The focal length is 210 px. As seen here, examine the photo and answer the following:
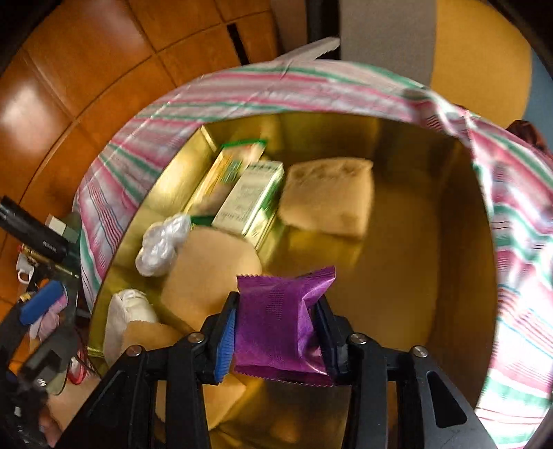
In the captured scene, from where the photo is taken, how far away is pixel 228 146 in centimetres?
21.3

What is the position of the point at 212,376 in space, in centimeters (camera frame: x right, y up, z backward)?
(-2.2, -4.8, -6.3)

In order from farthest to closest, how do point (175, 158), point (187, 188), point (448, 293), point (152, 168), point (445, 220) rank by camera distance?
point (152, 168)
point (187, 188)
point (175, 158)
point (445, 220)
point (448, 293)

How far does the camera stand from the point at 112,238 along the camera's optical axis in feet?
0.77

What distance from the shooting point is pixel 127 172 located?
1.004ft

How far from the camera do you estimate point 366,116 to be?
0.467 feet

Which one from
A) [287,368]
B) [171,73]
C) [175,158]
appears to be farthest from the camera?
[171,73]

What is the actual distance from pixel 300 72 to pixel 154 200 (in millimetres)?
337

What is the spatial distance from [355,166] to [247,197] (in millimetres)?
83

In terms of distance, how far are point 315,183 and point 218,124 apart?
13.1 cm

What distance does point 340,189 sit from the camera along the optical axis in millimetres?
136

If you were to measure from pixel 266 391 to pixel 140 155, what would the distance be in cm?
41.6

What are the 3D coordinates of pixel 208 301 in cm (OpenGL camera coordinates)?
(-4.0, -3.6, -12.0)

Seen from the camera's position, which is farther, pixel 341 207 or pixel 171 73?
pixel 171 73

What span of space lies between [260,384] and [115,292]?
0.14 meters

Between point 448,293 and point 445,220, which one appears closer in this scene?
point 448,293

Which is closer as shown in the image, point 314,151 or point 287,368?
point 287,368

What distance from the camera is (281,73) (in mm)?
311

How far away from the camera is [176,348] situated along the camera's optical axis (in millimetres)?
68

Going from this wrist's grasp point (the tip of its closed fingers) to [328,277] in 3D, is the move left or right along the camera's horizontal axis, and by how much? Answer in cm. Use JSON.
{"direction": "right", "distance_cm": 2.5}

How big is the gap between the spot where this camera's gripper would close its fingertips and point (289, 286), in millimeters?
36

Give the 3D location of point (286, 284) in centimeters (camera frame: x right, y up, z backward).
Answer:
(0.5, -2.0, -9.9)

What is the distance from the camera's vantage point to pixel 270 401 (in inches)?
4.61

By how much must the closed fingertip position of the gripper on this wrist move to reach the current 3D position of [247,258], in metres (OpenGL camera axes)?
(-0.018, 0.026, -0.001)

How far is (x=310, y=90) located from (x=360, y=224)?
10.39 inches

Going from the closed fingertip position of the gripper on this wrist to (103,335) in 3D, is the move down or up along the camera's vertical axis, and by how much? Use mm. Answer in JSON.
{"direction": "down", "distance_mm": 43}

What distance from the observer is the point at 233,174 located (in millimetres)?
186
